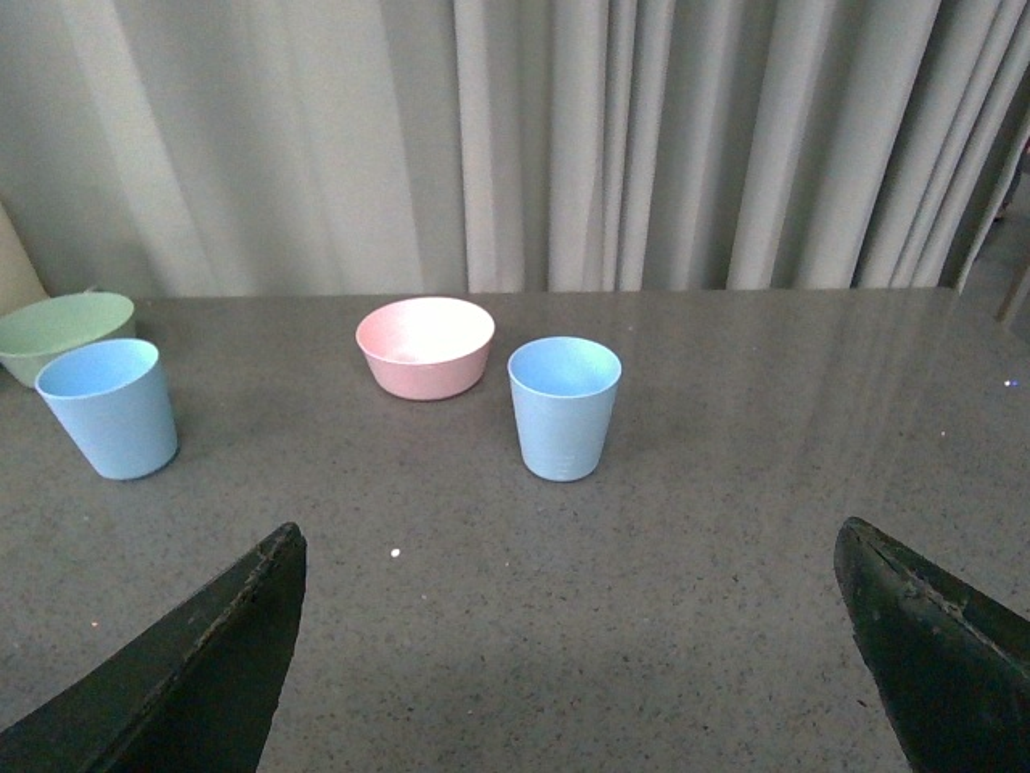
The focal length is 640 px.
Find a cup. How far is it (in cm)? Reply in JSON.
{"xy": [564, 377], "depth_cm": 47.4}
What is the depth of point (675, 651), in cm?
34.4
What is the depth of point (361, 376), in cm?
58.2
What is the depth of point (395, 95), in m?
0.61
